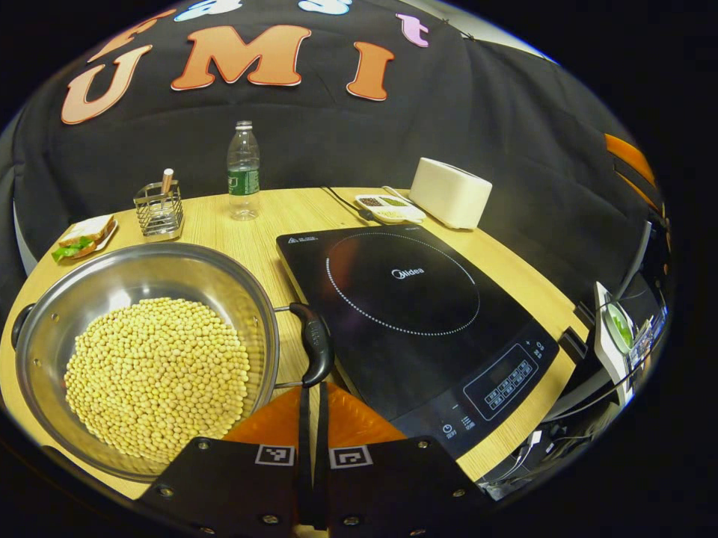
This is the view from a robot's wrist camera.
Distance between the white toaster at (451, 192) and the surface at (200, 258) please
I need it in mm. 541 millimeters
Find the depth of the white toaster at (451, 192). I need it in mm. 524 millimeters
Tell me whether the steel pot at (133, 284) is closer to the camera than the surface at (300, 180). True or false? true
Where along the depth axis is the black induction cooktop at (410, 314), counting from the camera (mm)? 228 millimeters
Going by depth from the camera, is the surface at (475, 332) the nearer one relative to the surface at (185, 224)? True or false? true
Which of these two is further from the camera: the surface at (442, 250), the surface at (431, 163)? the surface at (431, 163)
